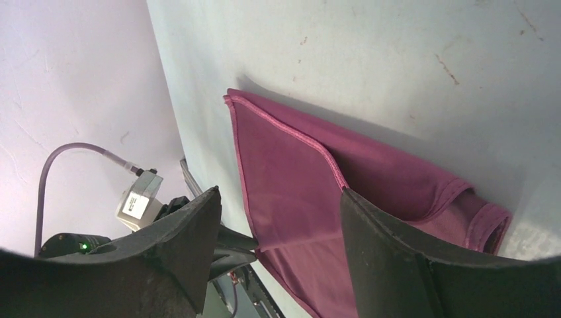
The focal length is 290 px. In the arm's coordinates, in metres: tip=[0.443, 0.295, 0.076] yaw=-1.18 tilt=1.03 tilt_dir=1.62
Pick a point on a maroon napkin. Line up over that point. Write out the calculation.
Maroon napkin: pixel (304, 158)
Going straight down, the gripper lands at: (348, 163)
Error right in the picture ≈ -0.046 m
Error up in the picture ≈ -0.024 m
Picture right, in the arm's axes = (cos(yaw), sin(yaw)) = (cos(-1.18), sin(-1.18)) = (0.381, -0.925)
Picture up, in the arm's axes = (-sin(yaw), cos(yaw)) = (0.925, 0.381)
Move = error right × picture right + error up × picture up = -0.046 × (0.381, -0.925) + (-0.024) × (0.925, 0.381) = (-0.040, 0.033) m
New position = tip + move = (0.443, 0.295) + (-0.040, 0.033) = (0.403, 0.328) m
Length of the move = √((-0.040)² + 0.033²) = 0.052 m
Lined up before the move (within 0.02 m)? 0.052 ≥ 0.02, so no
